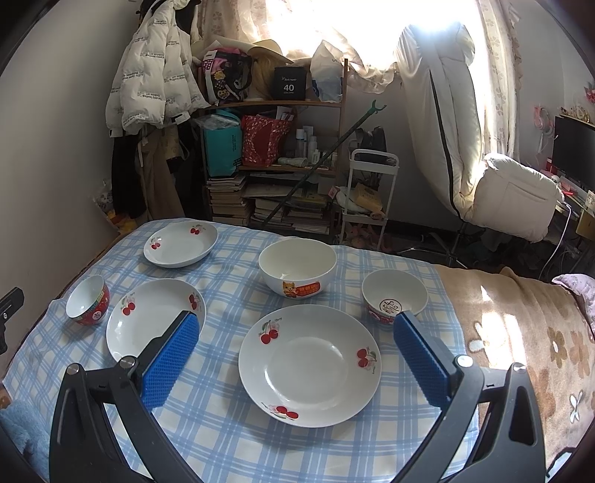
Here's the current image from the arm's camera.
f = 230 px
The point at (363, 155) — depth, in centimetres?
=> approx. 79.3 cm
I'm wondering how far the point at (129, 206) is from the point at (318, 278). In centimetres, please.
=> approx. 112.3 cm
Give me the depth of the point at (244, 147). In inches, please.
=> approx. 39.6 in
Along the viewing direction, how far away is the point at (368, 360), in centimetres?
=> approx. 27.8 cm
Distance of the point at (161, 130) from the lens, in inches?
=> approx. 36.5 in
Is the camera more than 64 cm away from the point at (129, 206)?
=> yes
